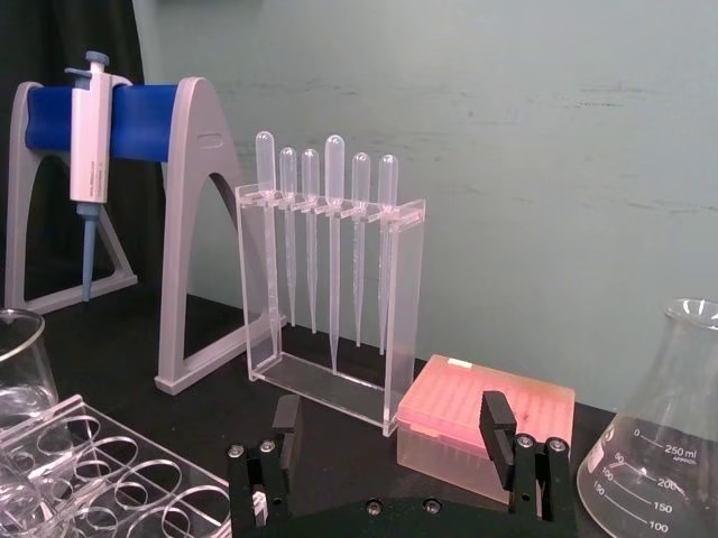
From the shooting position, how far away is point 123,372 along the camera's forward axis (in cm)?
44.7

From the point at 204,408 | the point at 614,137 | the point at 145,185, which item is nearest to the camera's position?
the point at 204,408

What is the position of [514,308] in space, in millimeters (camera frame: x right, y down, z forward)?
(251, 63, 711)

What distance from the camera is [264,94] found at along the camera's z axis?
80.6 cm

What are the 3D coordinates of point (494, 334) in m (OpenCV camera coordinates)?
(0.229, 0.109, 0.743)

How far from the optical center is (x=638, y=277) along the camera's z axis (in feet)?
1.990

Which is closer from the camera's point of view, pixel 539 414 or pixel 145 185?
pixel 539 414

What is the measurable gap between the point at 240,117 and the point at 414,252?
0.647 meters

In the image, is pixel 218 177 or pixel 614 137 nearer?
pixel 218 177

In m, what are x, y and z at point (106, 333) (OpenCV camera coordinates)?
(-0.300, 0.076, 0.521)

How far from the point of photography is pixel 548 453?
5.65 inches

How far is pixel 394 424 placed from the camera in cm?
36.1

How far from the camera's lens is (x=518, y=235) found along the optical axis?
668mm

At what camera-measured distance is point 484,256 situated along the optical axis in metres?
0.706

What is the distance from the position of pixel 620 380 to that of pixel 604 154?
34.2 centimetres

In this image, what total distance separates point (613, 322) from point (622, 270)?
82 millimetres

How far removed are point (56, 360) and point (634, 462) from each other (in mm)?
528

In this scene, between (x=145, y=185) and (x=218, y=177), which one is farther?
(x=145, y=185)

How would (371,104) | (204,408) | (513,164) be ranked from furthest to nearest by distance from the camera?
1. (371,104)
2. (513,164)
3. (204,408)

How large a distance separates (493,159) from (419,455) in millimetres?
471

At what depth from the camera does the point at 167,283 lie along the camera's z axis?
0.395 meters

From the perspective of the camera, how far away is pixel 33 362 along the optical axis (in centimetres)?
26.2

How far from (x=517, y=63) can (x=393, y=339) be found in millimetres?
462
